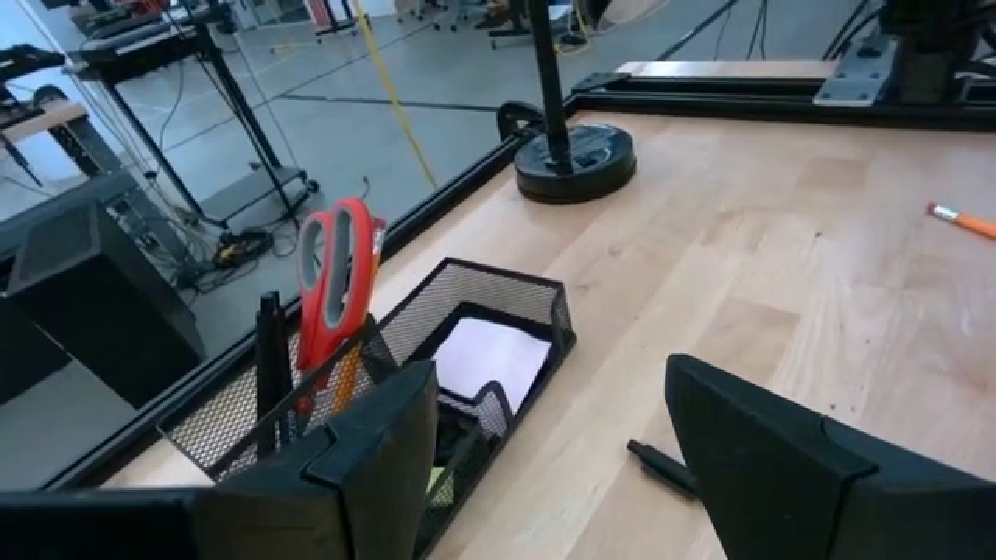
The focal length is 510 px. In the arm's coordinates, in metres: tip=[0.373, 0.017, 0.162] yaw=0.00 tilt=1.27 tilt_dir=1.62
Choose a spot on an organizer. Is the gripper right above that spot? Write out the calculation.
Organizer: at (447, 293)
Spot straight below the gripper: below the picture
Gap right in the picture ≈ -0.080 m
Gap up in the picture ≈ 0.229 m
Picture right, in the arm's axes = (cos(yaw), sin(yaw)) = (cos(0.00), sin(0.00)) = (1.000, 0.000)
Picture up, in the arm's axes = (-sin(yaw), cos(yaw)) = (0.000, 1.000)
Move = gap right * picture right + gap up * picture up = -0.080 * (1.000, 0.000) + 0.229 * (0.000, 1.000) = (-0.080, 0.229) m
Goal = tip + move = (0.373, 0.017) + (-0.080, 0.229) = (0.293, 0.246) m
Length of the move = sqrt((-0.080)^2 + 0.229^2) = 0.243 m
Lined up (within 0.02 m)? 0.243 >= 0.02, so no
